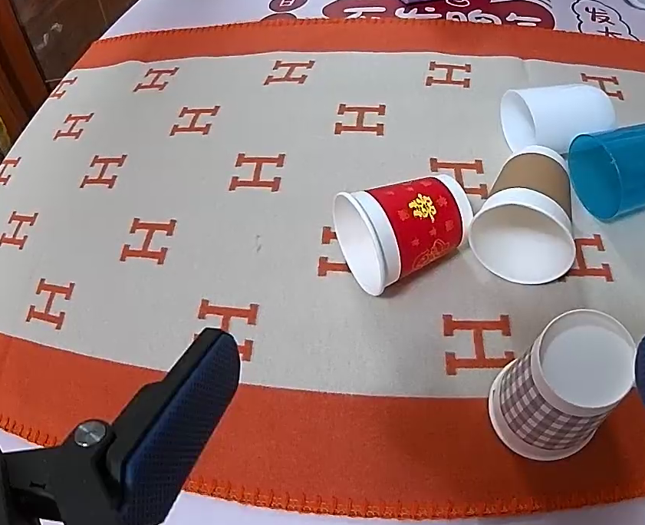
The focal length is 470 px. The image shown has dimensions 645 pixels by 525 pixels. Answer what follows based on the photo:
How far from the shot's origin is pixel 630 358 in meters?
0.190

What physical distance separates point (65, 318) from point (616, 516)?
1.371ft

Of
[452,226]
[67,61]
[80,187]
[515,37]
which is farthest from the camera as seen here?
[67,61]

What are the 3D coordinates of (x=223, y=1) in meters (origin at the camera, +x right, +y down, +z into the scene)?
(-0.165, -0.373, 0.617)

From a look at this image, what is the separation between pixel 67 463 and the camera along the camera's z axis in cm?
7.1

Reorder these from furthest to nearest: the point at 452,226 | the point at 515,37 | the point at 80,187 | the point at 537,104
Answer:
the point at 515,37
the point at 80,187
the point at 537,104
the point at 452,226

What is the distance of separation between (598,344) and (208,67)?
0.495 meters

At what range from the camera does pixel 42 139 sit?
49.0cm

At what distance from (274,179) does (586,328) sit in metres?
0.280

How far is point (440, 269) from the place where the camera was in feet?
1.083

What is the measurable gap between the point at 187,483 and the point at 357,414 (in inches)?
4.75

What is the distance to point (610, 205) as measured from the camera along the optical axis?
0.310 meters

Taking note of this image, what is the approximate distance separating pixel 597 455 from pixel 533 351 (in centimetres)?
10.8

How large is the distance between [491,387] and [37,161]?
512mm

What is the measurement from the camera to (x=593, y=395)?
0.186 m

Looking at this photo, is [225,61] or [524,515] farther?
[225,61]

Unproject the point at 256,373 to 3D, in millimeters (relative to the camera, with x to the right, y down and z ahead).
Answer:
(-46, 73, 308)

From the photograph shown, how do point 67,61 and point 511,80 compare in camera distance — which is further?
point 67,61

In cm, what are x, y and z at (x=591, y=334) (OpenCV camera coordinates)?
(12.8, 3.9, 20.1)

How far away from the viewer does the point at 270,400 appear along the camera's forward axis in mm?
297

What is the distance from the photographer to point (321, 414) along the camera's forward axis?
287mm

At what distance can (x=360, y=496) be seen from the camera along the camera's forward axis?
10.09 inches

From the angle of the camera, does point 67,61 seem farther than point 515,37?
Yes
